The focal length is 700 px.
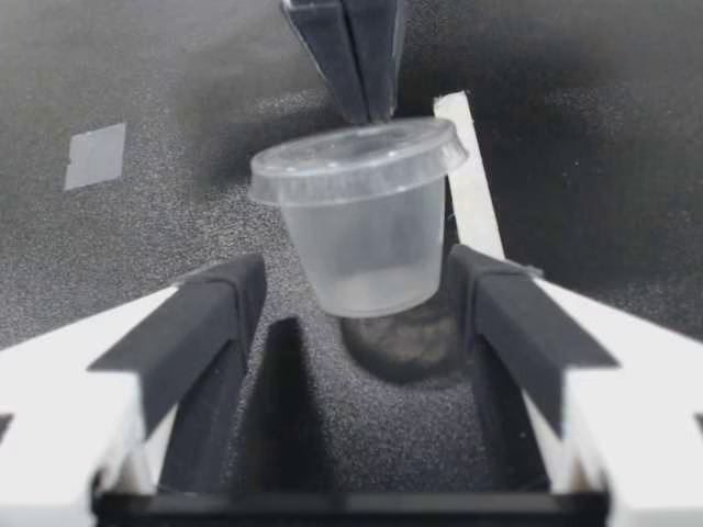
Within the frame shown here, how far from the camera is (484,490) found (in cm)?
13.8

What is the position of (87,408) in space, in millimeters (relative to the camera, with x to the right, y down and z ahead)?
(-24, 13, 65)

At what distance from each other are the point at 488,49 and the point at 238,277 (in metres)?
0.119

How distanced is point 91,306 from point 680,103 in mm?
158

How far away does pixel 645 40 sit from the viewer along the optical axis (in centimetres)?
18.4

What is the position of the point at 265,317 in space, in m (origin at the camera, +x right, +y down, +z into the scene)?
(-0.020, 0.011, 0.170)

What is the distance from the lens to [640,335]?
79 millimetres

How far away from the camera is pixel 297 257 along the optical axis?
0.176 m

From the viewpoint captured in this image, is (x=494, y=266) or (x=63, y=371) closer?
(x=63, y=371)

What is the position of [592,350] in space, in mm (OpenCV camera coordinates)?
(26, 8, 75)

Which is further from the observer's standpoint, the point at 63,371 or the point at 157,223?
the point at 157,223

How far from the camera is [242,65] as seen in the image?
21.7cm

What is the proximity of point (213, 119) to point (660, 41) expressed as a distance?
0.125m

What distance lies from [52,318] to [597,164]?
0.145 metres

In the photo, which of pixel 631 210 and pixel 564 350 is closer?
pixel 564 350

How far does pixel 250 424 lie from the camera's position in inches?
6.17

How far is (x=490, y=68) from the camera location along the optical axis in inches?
7.56

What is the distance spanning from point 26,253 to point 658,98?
175 millimetres

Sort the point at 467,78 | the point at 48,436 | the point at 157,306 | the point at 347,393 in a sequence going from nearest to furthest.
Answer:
1. the point at 48,436
2. the point at 157,306
3. the point at 347,393
4. the point at 467,78

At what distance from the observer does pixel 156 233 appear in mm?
191

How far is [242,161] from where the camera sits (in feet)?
0.646

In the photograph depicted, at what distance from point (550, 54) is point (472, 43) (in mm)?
22

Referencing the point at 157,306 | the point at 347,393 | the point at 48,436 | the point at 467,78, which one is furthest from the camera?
the point at 467,78
